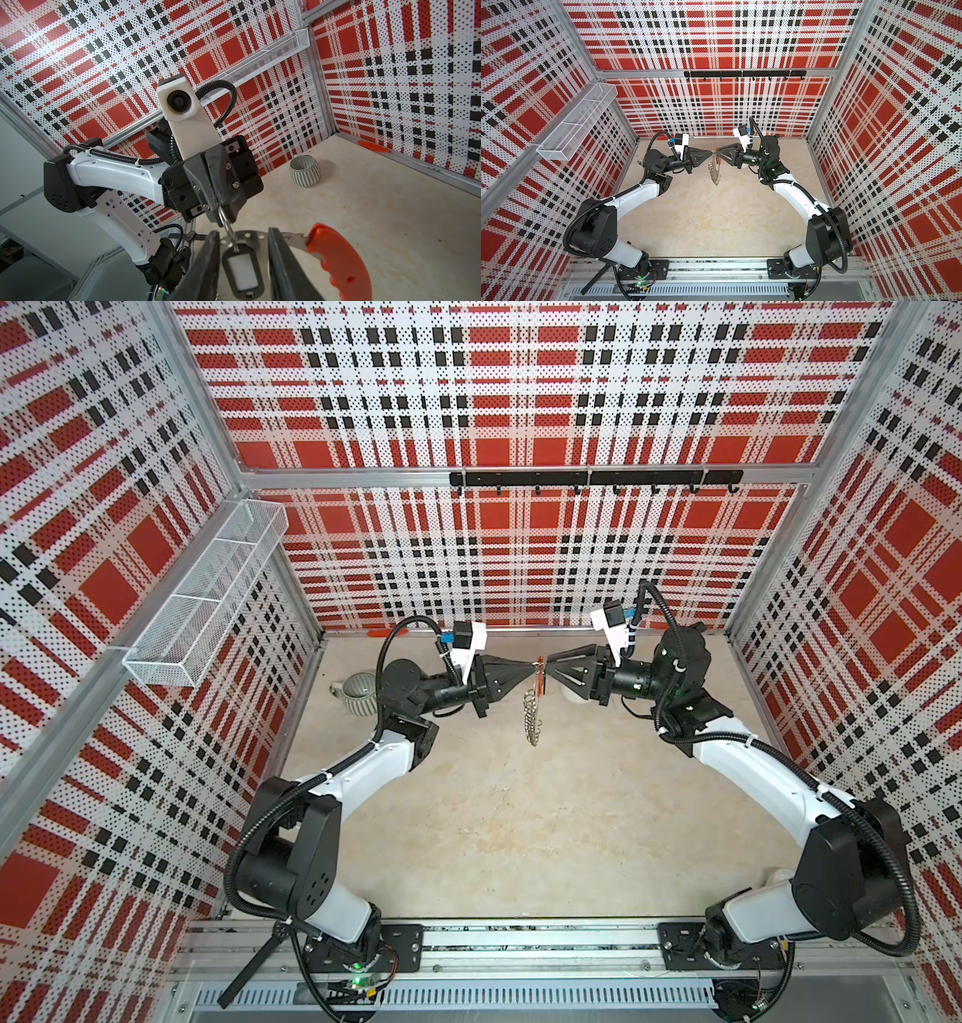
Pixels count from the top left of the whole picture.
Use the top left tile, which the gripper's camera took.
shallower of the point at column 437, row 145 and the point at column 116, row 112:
the point at column 437, row 145
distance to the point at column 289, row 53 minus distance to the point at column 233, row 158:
16.1in
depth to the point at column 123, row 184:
12.3in
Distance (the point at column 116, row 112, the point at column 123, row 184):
17.3in
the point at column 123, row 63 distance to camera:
22.9in
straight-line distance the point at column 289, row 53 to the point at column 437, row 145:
19.6in
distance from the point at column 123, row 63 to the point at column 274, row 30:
21.9in
